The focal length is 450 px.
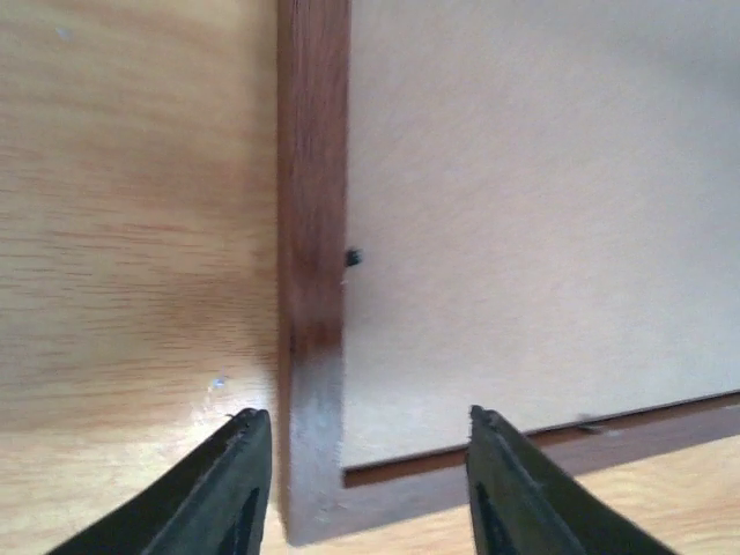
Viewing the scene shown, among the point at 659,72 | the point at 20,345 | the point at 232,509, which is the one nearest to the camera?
the point at 232,509

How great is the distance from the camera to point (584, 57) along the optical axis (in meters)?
0.150

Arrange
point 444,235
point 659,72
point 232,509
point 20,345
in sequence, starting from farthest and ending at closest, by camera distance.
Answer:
1. point 659,72
2. point 444,235
3. point 20,345
4. point 232,509

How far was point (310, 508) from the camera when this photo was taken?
0.125 m

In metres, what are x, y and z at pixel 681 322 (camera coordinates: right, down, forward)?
(0.133, 0.020, 0.189)

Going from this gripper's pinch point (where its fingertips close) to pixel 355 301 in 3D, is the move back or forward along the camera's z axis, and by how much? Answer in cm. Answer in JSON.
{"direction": "forward", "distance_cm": 4.0}

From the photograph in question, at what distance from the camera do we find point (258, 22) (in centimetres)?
11.4

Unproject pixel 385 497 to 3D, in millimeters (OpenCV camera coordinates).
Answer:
(6, 66, 134)

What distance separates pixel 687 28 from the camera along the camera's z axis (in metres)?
0.165

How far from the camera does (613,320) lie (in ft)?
0.569

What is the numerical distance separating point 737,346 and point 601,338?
8.8 centimetres

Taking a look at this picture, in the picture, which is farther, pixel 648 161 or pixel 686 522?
pixel 686 522

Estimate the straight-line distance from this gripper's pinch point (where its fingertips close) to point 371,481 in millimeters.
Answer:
47

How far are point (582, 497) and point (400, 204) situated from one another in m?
0.093

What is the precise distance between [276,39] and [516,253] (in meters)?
0.098

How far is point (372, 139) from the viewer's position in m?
0.130

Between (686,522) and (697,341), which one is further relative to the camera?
(686,522)

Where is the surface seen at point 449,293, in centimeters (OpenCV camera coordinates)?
(2.7, 0.6, 14.7)

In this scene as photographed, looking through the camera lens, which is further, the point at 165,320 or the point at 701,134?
the point at 701,134

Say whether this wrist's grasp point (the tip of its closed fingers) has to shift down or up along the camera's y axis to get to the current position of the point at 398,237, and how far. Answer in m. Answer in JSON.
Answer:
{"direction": "up", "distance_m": 0.045}

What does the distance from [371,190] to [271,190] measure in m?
0.029

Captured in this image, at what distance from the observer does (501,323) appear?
0.155 meters

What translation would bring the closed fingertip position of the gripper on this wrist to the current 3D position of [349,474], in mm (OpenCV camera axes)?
(-6, 27, 41)

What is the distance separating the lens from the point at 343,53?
112mm

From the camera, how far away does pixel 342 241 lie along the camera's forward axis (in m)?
0.117

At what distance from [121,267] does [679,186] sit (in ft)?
0.645

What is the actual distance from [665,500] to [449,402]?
0.139 meters
